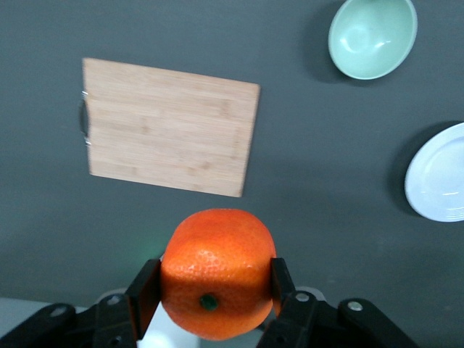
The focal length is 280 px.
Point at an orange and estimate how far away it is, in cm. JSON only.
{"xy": [216, 271], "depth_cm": 13.2}
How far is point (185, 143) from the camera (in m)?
0.572
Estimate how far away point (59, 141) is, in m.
0.593
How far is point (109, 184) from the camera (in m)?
0.627
